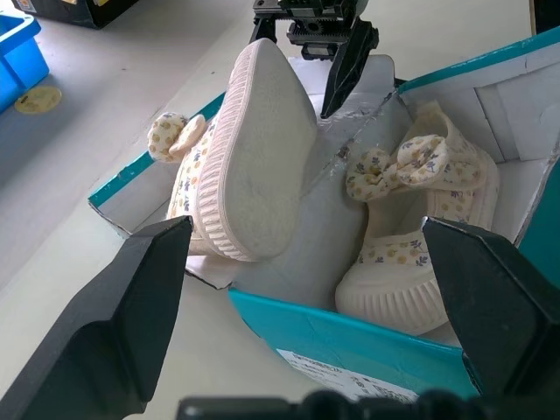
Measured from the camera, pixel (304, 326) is 14 cm away.
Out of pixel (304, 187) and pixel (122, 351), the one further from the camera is pixel (304, 187).
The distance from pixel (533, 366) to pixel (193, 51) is 42 cm.
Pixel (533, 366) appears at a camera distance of 6 cm.
